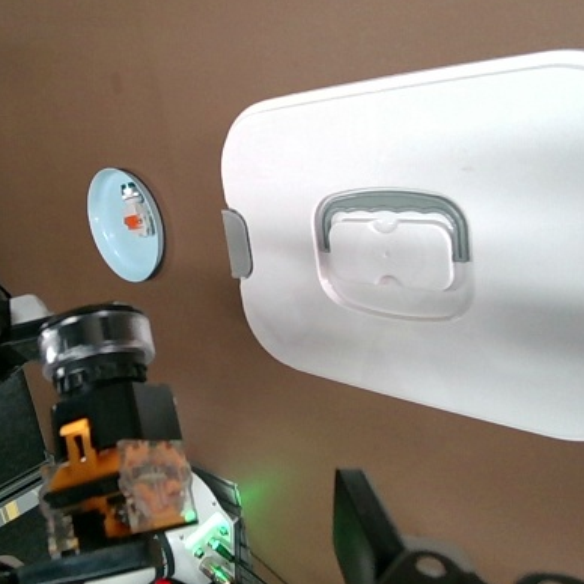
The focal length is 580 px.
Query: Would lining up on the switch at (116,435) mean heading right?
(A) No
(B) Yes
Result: A
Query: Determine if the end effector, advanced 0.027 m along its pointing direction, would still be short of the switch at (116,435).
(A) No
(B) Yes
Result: B
